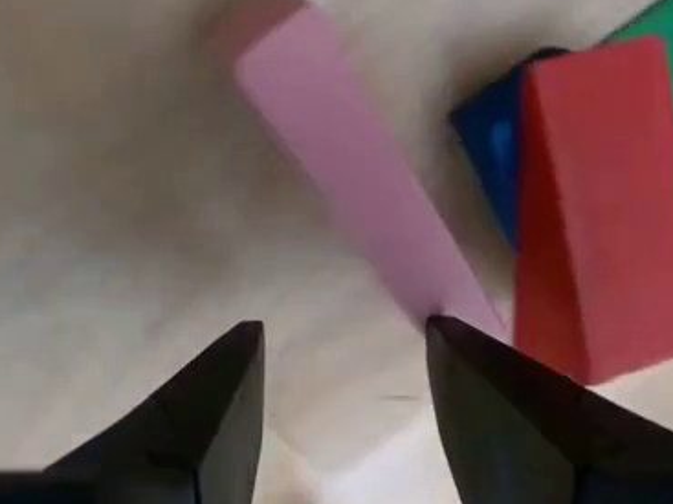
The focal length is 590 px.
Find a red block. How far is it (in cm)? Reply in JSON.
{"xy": [613, 317], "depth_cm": 10.8}
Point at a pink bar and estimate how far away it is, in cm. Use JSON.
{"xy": [279, 44], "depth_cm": 9.0}
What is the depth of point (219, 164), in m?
0.108
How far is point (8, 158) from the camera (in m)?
0.096
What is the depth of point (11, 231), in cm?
10.2
